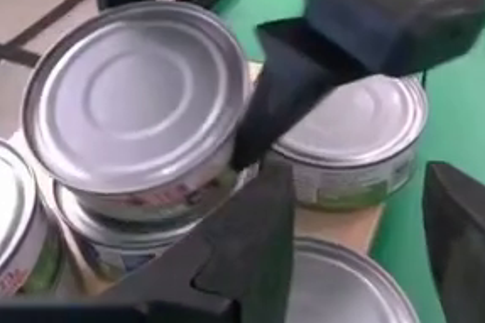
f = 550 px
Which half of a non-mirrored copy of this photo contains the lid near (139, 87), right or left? left
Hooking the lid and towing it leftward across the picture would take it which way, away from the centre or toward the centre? away from the centre
